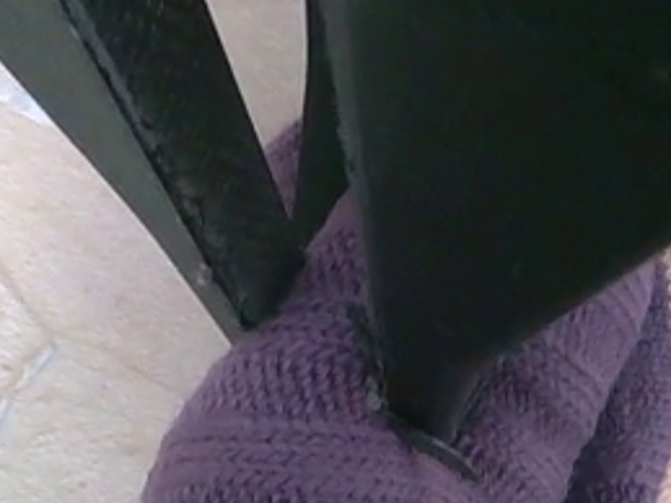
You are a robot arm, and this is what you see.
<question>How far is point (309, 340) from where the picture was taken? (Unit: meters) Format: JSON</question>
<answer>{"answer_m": 0.088}</answer>
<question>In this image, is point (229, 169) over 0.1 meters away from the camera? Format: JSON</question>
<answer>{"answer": false}</answer>
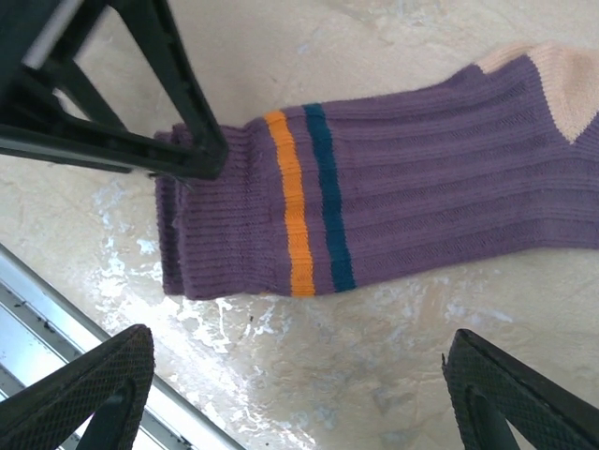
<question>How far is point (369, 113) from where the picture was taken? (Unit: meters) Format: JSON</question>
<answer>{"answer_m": 0.175}</answer>
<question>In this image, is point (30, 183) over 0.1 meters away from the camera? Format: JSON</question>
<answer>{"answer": true}</answer>
